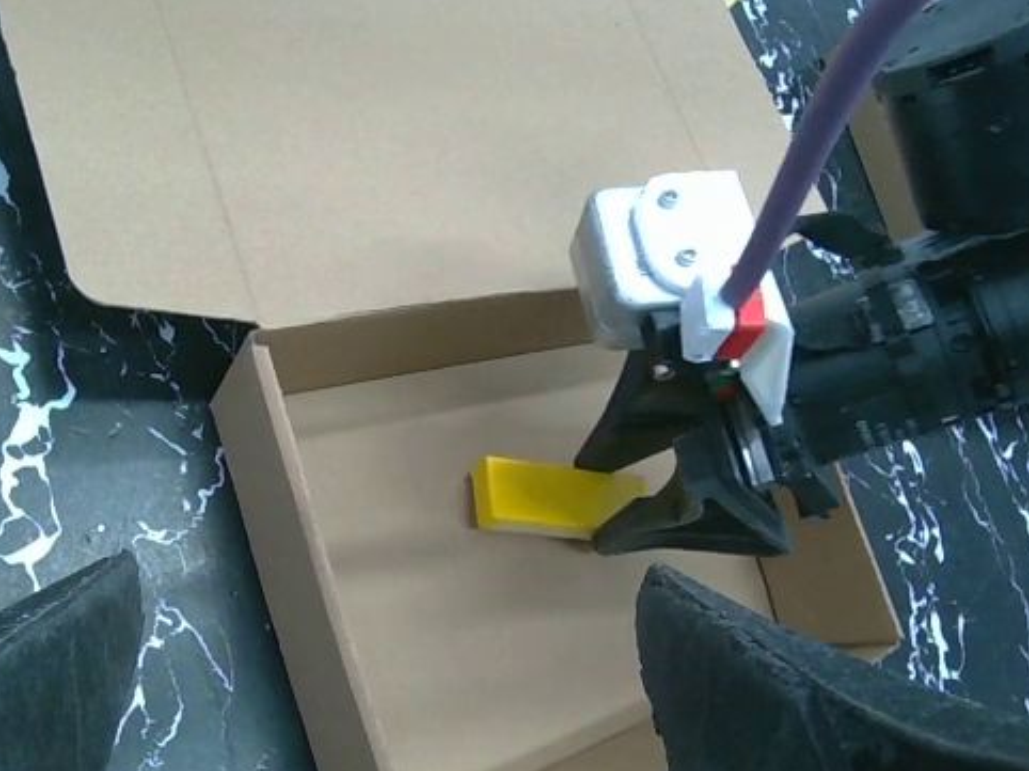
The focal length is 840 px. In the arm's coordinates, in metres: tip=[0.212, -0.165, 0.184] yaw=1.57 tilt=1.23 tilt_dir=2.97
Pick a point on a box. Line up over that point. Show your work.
Box: at (346, 156)
Going straight down, the gripper lands at: (177, 665)
Offset right in the picture ≈ 0.034 m
Offset up in the picture ≈ 0.185 m
Picture right, in the arm's axes = (cos(yaw), sin(yaw)) = (cos(1.57), sin(1.57)) = (0.001, 1.000)
Picture up, in the arm's axes = (-sin(yaw), cos(yaw)) = (-1.000, 0.001)
Move = offset right * picture right + offset up * picture up = 0.034 * (0.001, 1.000) + 0.185 * (-1.000, 0.001) = (-0.185, 0.034) m
Target = tip + move = (0.212, -0.165) + (-0.185, 0.034) = (0.027, -0.131) m
Distance to move = sqrt((-0.185)^2 + 0.034^2) = 0.188 m
Lined up to begin with (within 0.02 m)? 0.188 >= 0.02, so no
